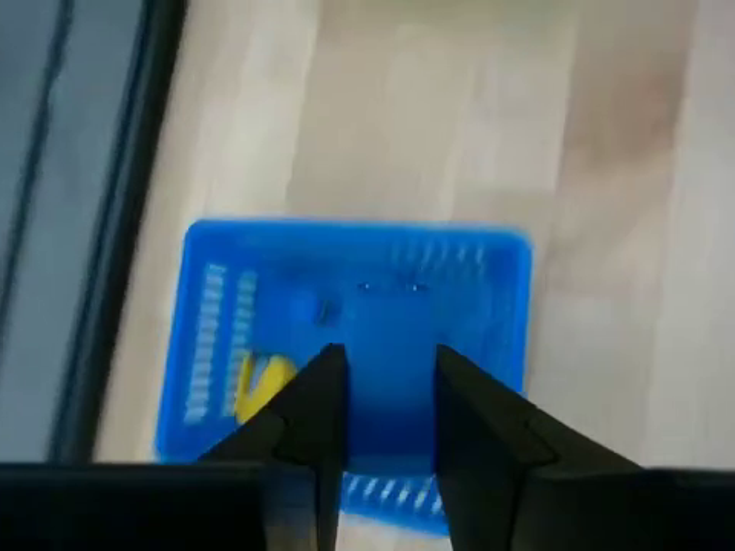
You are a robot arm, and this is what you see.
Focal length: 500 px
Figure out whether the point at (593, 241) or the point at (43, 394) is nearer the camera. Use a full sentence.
Out of the point at (43, 394) and the point at (593, 241), closest to the camera is the point at (593, 241).
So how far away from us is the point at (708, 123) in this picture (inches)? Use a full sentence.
The point at (708, 123) lies at roughly 8.9 inches from the camera.
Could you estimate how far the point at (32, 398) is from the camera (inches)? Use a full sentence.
The range from the camera to the point at (32, 398) is 53.4 inches.
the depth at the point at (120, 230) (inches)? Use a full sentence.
The distance from the camera to the point at (120, 230) comes out to 11.5 inches.
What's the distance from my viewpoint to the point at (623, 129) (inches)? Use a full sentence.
The point at (623, 129) has a depth from the camera of 9.2 inches.
